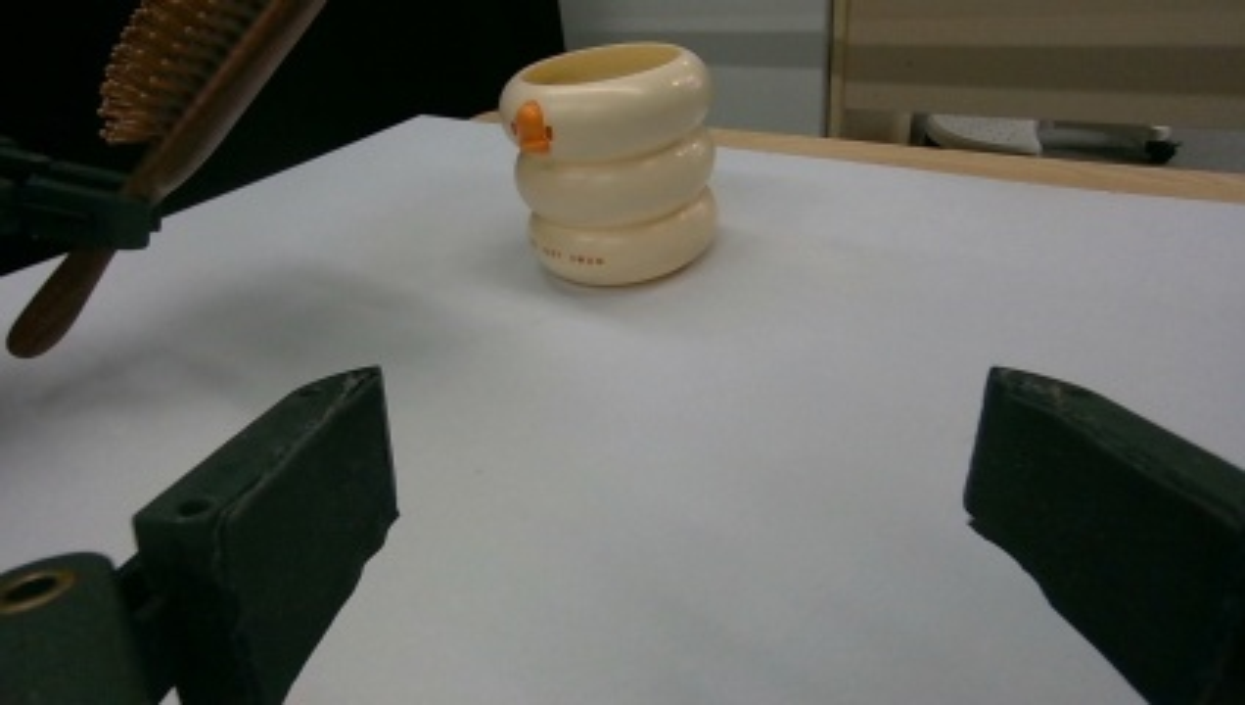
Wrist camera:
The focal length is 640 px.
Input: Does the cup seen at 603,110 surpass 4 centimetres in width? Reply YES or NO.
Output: YES.
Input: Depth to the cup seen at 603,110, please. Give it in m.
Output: 0.270 metres.
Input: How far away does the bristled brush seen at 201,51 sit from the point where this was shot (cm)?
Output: 24.7 centimetres.
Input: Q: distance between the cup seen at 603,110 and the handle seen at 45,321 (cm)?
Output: 27.2 centimetres.
